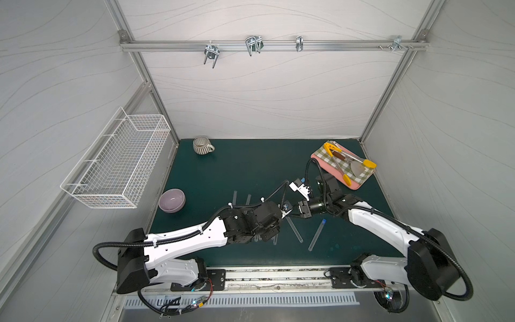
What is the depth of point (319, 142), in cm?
118.8
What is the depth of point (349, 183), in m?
1.00
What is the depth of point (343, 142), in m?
1.25
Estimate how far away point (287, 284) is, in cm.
74.0
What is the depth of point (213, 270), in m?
0.76
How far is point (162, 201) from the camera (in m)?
0.91
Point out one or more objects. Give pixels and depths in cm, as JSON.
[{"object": "yellow handled metal tongs", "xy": [331, 148], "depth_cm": 116.4}, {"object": "purple bowl", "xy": [173, 200], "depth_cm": 93.8}, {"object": "pink plastic tray", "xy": [349, 150], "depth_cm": 117.2}, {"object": "striped ceramic cup", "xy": [202, 146], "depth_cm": 110.6}, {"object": "white slotted cable duct", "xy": [347, 298], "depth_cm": 71.7}, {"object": "brown handled metal spatula", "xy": [357, 168], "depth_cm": 108.9}]
